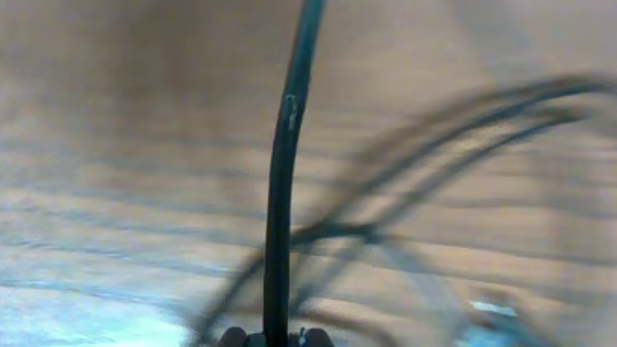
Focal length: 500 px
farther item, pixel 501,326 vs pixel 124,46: pixel 501,326
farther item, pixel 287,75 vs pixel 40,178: pixel 287,75
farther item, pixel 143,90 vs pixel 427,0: pixel 427,0
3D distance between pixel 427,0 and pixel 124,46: 0.14 meters
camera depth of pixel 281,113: 0.21 meters
